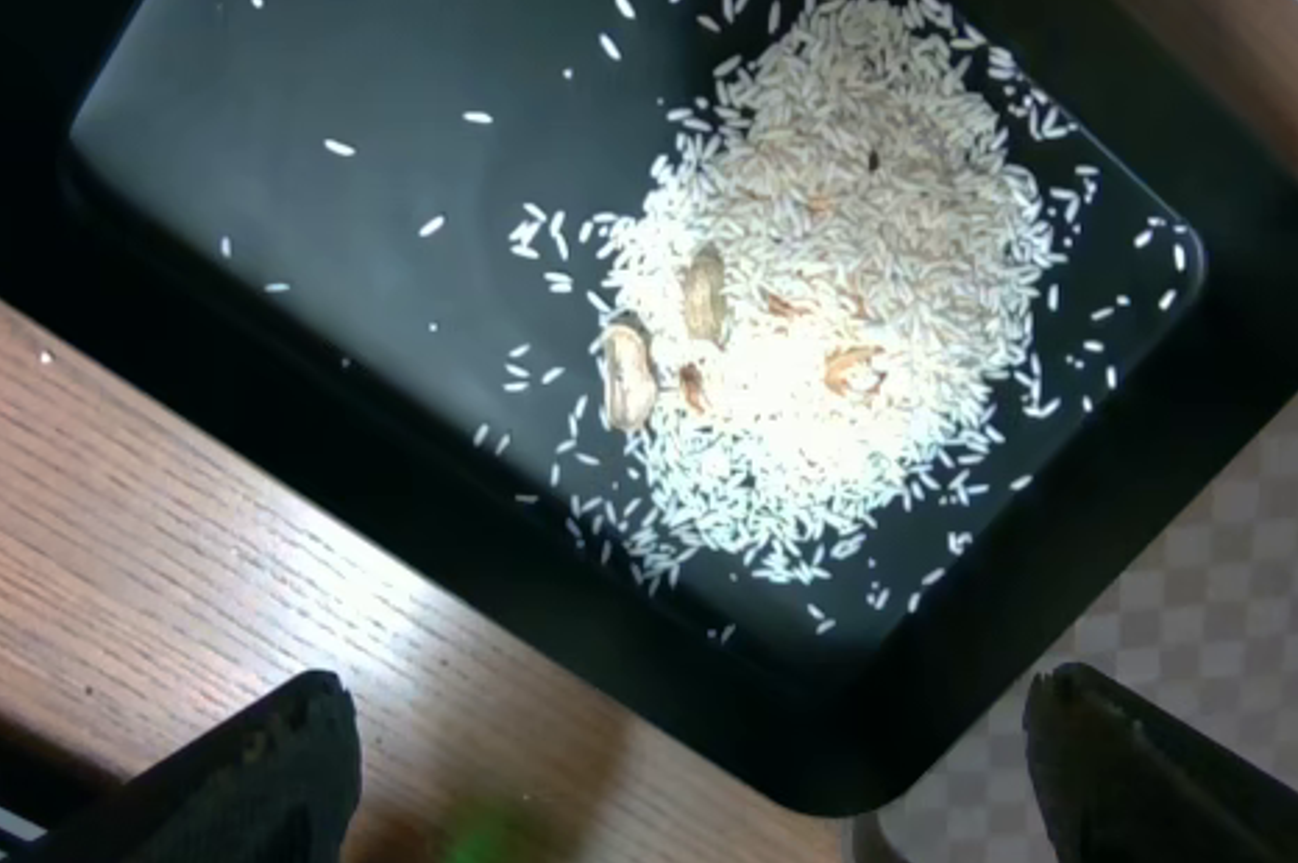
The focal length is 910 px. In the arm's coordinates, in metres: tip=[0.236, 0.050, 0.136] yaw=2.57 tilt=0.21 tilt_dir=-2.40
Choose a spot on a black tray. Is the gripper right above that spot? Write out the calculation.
Black tray: pixel (118, 104)
Spot straight below the gripper: (654, 388)
Offset right in the image ~ -0.128 m
Offset up in the image ~ 0.070 m
Image right, in the arm's axes = (cos(yaw), sin(yaw)) = (cos(2.57), sin(2.57)) = (-0.841, 0.541)
Image up, in the arm's axes = (-sin(yaw), cos(yaw)) = (-0.541, -0.841)
Move = offset right * image right + offset up * image up = -0.128 * (-0.841, 0.541) + 0.070 * (-0.541, -0.841) = (0.070, -0.128) m
Goal = tip + move = (0.236, 0.050) + (0.070, -0.128) = (0.306, -0.078) m
Distance to move = sqrt(0.070**2 + (-0.128)**2) = 0.146 m
Lined up (within 0.02 m)? 0.146 >= 0.02, so no
